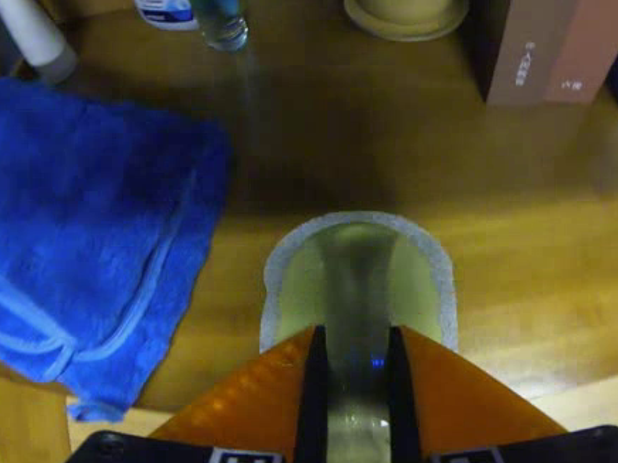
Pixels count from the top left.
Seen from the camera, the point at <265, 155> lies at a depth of 0.265 meters.
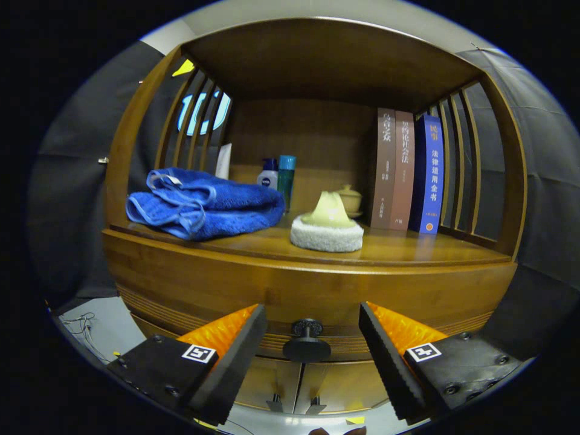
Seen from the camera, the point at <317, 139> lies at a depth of 0.468 meters.
